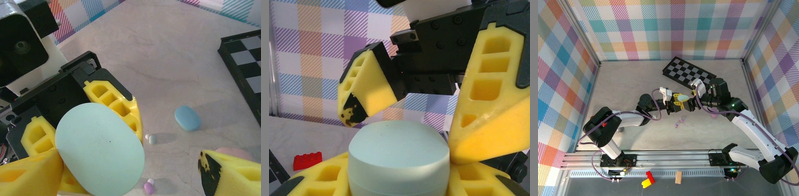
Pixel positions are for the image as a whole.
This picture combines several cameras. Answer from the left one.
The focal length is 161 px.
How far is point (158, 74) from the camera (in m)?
0.457
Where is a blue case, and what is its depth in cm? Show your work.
Position in the image: (187, 118)
Edge pixels: (177, 108), (197, 128)
Size in the image = √((197 - 177)² + (128 - 108)²) = 28 px
True size ≈ 6.0 cm
Distance = focal length × true size / size in the image = 161 × 6.0 / 28 = 34.5 cm
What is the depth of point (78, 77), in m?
0.133
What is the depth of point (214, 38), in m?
0.480
